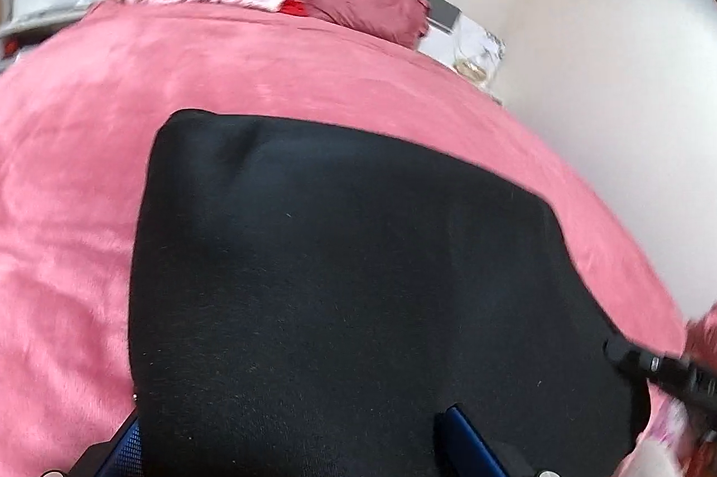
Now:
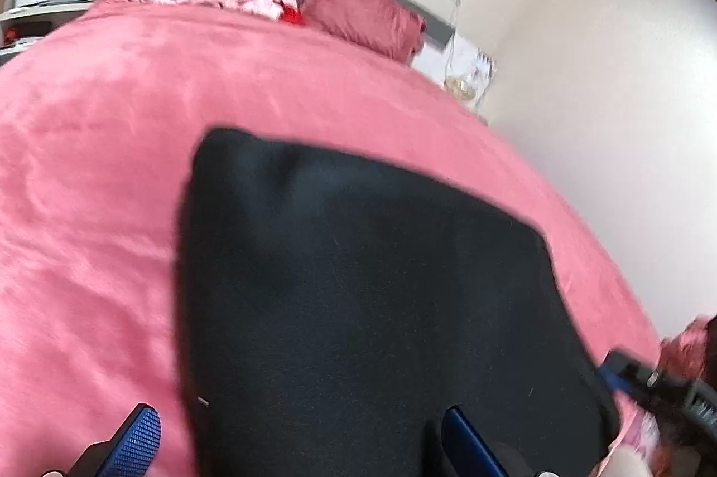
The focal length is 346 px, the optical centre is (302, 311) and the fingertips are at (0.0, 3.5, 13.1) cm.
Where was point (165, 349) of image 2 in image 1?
[122, 345]
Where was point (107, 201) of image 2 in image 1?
[77, 199]
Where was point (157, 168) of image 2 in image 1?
[130, 162]
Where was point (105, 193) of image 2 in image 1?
[76, 191]
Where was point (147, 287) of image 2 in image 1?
[108, 282]
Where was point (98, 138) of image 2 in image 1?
[74, 139]
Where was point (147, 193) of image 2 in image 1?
[117, 188]
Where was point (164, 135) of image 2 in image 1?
[141, 130]
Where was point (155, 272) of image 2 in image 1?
[118, 267]
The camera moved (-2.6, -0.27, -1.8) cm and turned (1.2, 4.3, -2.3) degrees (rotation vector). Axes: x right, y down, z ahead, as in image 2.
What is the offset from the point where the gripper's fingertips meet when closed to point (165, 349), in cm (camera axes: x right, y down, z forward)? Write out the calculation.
In image 1: (122, 345)
Lens distortion: too large to triangulate
Depth ≈ 14.0 cm
Right of the camera ≈ -5.9 cm
Down from the camera ≈ 1.6 cm
Offset = (right, down, depth) - fingertips = (-5.9, 1.6, 14.0) - (0.0, 3.5, 13.1) = (-5.9, -1.9, 0.9) cm
Between the fingers? no
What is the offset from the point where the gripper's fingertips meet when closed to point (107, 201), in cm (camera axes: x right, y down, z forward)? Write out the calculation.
In image 1: (77, 199)
Lens distortion: too large to triangulate
Depth ≈ 17.1 cm
Right of the camera ≈ -11.4 cm
Down from the camera ≈ -6.5 cm
Offset = (right, down, depth) - fingertips = (-11.4, -6.5, 17.1) - (0.0, 3.5, 13.1) = (-11.4, -10.0, 4.0) cm
Between the fingers? no
